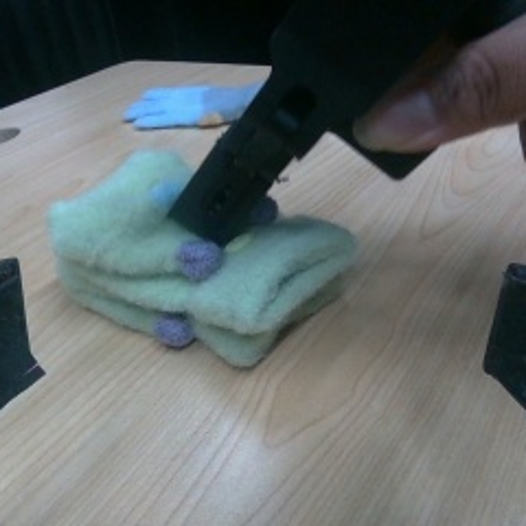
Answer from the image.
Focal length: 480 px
If you read the photo like a line of Hebrew text, does the fluffy pale green glove at (178, 290) come after or before the middle? Return JSON.
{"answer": "after"}
Which half of the photo could be discarded by mistake without losing the fluffy pale green glove at (178, 290), right or left? Return JSON.
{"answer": "right"}
With only the camera's flash as light, would the small blue knitted glove at (200, 106) receive less flash light than the purple pom-pom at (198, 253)? Return JSON.
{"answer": "yes"}
